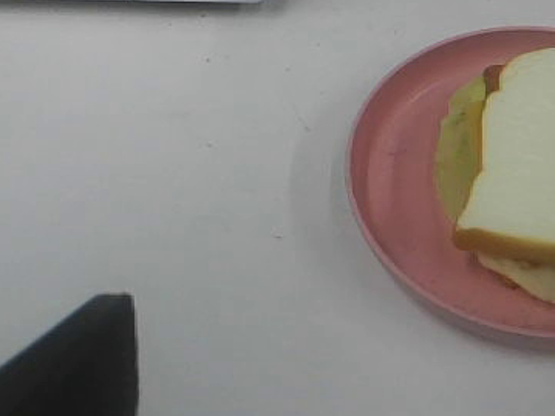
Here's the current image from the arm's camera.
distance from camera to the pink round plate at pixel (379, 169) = 44.3 centimetres
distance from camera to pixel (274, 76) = 50.4 centimetres
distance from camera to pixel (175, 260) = 43.0 centimetres
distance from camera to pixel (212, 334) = 40.2 centimetres
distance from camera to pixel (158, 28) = 54.6 centimetres
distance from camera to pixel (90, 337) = 10.5 centimetres
